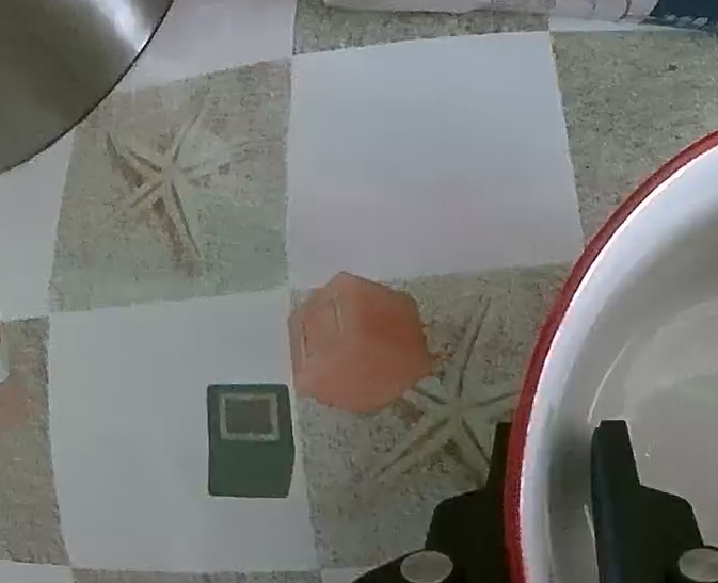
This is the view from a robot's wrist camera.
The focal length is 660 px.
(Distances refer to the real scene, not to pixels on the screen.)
- How far would I have to move to get from point 80,42 to point 251,567 in a straight line?
- 13.4 centimetres
- At what distance from the camera does point 677,503 appear?
- 8.6 centimetres
- distance from camera to point 564,176?
- 14.3 centimetres
- Work out how far point 203,335 is from the camera's viewpoint.
- 15.0 centimetres
- Compute the depth of point 570,199 in camera coordinates.
- 14.2 centimetres
- From the camera, how far is point 535,232?
- 14.1 centimetres
- Distance, point 203,335 to point 570,199?
- 9.0 centimetres
- is point 80,42 further away than 10 centimetres from cam
- yes
